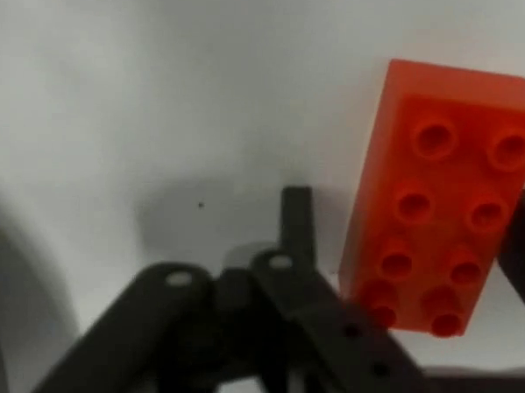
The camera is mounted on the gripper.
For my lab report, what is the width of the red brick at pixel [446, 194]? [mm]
The red brick at pixel [446, 194]: about 34 mm.
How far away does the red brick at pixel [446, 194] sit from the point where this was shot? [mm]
137 mm, roughly.
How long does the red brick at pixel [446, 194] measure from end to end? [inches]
I'd guess 2.5 in.
